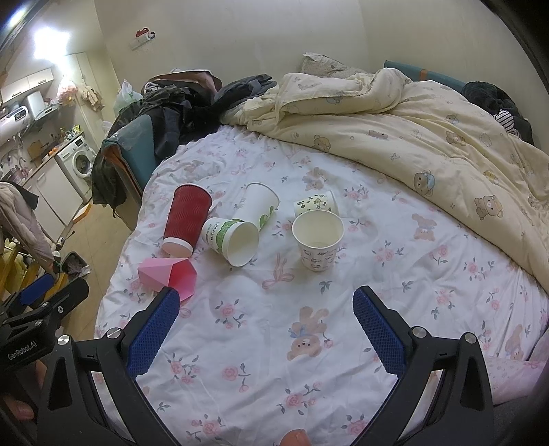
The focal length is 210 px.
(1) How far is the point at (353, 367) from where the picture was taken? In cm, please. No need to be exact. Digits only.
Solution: 19
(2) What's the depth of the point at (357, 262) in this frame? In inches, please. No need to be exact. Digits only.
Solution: 12
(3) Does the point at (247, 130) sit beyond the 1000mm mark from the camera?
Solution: No.
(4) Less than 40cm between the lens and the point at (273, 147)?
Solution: No.
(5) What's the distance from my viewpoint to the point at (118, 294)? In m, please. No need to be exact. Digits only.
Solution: 0.31
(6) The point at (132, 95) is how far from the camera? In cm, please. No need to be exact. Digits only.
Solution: 86
